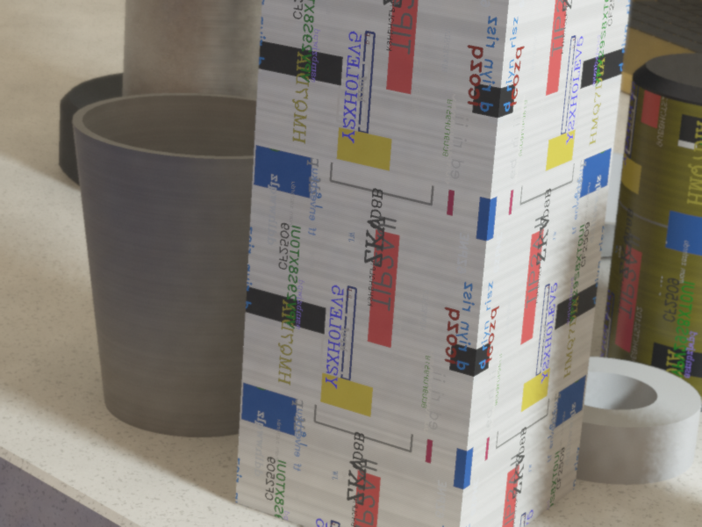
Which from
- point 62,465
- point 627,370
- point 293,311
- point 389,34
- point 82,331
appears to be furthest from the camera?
point 82,331

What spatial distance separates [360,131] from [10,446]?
0.161 metres

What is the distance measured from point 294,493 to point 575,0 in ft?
0.519

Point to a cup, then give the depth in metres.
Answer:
[168,254], 0.569 metres

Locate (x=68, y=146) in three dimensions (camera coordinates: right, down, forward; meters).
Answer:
(-0.126, -0.052, 0.850)

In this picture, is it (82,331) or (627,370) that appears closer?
(627,370)

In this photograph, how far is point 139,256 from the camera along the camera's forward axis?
1.879 feet

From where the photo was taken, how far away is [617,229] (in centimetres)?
65.6

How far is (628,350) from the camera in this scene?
2.136 feet

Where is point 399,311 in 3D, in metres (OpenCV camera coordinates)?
(0.013, 0.013, 0.505)

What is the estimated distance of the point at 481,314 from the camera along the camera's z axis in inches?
19.41

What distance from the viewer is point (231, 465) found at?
1.896 ft

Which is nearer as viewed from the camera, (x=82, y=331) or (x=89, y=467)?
(x=89, y=467)

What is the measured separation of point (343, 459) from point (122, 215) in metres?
0.105

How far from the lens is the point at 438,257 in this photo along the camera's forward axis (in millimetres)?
495

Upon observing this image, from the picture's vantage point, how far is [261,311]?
0.530m

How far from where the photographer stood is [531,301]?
51.8cm

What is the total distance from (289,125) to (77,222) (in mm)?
307
